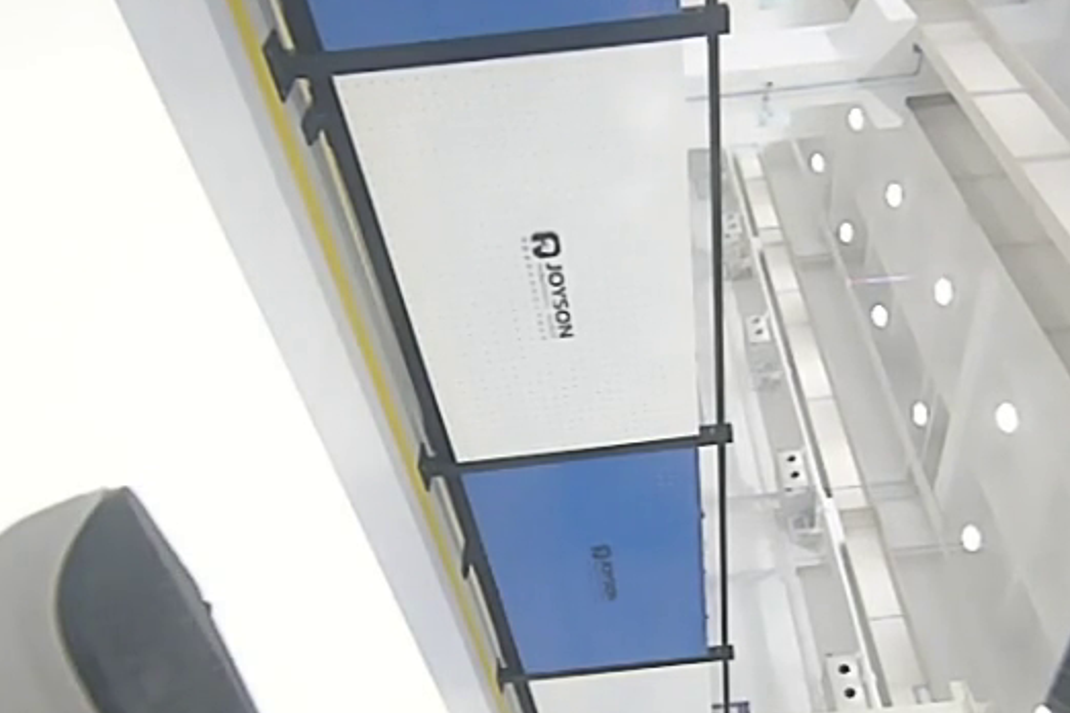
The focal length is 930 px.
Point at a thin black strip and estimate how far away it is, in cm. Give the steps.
Location: (529, 42)
Edges: (280, 71), (728, 17)
Span in pixels = √((728 − 280)² + (71 − 17)²) = 451 px
Real span ≈ 101.2 cm
Depth = focal length × real span ÷ span in pixels = 930 × 101.2 ÷ 451 = 208.7 cm
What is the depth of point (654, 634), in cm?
349.4
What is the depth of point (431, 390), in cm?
265.2
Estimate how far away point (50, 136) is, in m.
0.346
